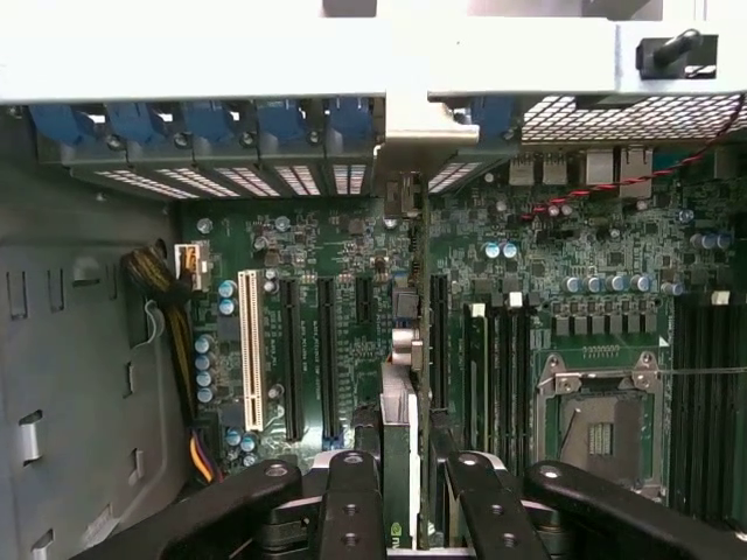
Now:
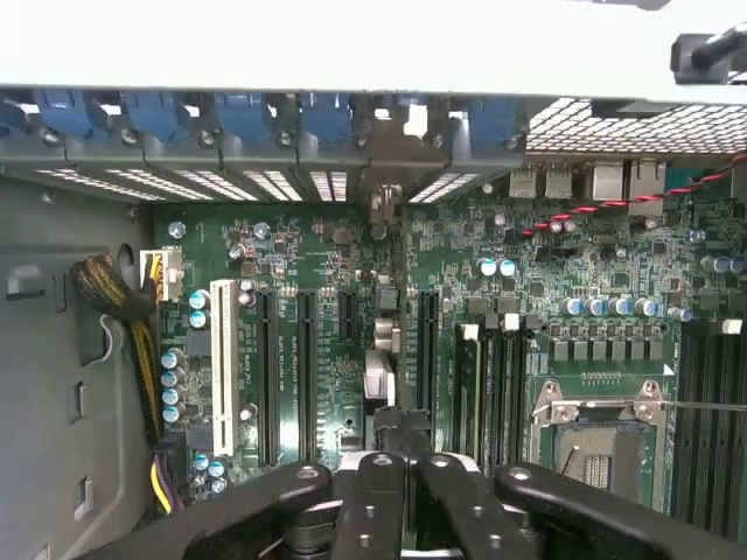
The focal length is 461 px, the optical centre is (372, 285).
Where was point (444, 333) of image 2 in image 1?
[453, 313]
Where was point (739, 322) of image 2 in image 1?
[727, 293]
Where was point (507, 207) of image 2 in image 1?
[507, 194]
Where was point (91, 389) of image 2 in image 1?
[138, 369]
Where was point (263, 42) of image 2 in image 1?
[305, 58]
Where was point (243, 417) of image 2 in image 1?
[271, 395]
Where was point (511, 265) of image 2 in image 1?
[514, 248]
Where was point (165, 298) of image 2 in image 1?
[198, 287]
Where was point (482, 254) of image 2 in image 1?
[486, 239]
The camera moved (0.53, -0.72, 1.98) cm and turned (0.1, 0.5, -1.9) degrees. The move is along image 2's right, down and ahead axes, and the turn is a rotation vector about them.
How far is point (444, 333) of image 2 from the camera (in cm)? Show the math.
In image 1: (453, 313)
Lens distortion: small
With the camera's turn undone = (453, 313) rotated by (-0.1, -0.5, 1.9) degrees = (448, 316)
Shift in y = 316 - 333 = -17 px
Pixels from centre = 316 - 285 = 31 px
Depth = (focal length * move down - pixels from centre * move ahead) / shift = (461 * (-0.72) - 31 * 1.98) / (-17) = (-331.92 - 61.38) / (-17) = -393.3 / (-17) = 23.1 cm
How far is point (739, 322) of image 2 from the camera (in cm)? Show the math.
In image 1: (727, 293)
Lens distortion: small
With the camera's turn undone = (727, 293) rotated by (-0.1, -0.5, 1.9) degrees = (720, 305)
Shift in x = 720 - 739 = -19 px
Pixels from centre = 720 - 372 = 348 px
Depth = (focal length * move right - pixels from centre * move ahead) / shift = (461 * 0.53 - 348 * 1.98) / (-19) = (244.33 - 689.04) / (-19) = -444.71 / (-19) = 23.4 cm
